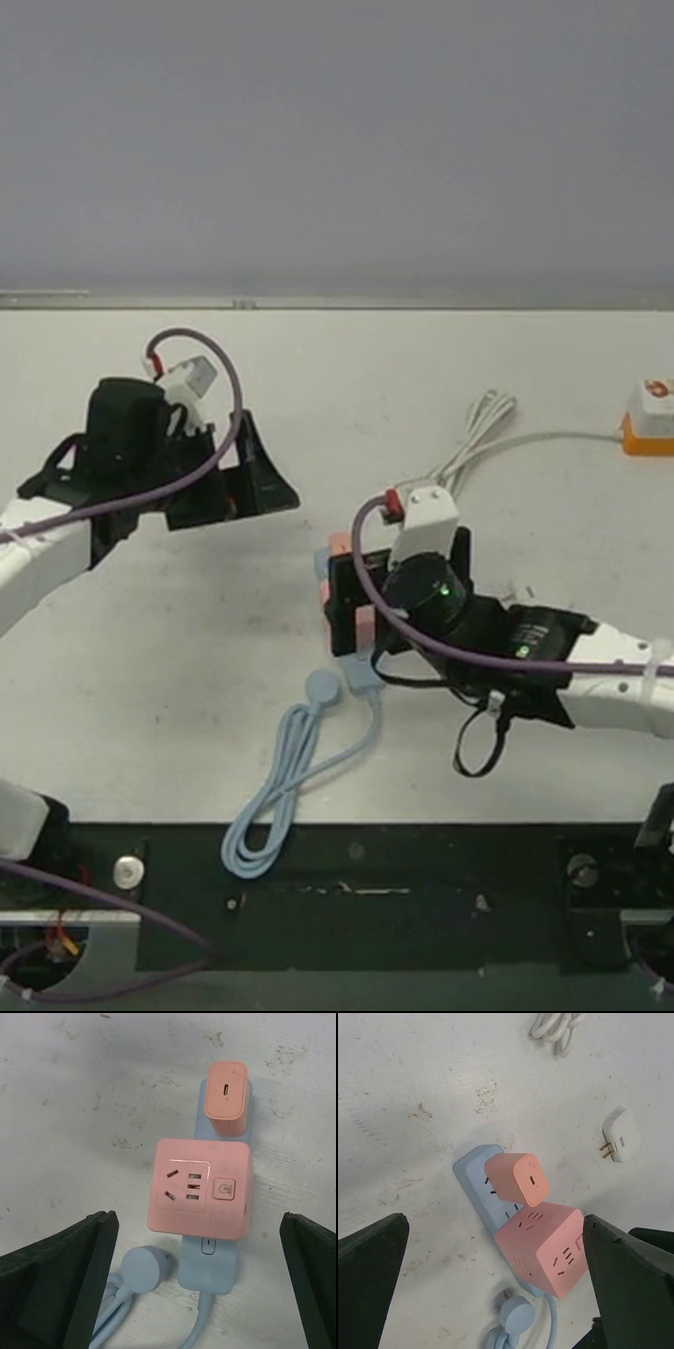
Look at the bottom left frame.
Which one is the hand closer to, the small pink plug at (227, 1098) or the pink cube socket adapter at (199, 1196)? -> The pink cube socket adapter
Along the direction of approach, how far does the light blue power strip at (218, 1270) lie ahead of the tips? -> Roughly 0.015 m
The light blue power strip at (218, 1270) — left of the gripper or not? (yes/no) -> No
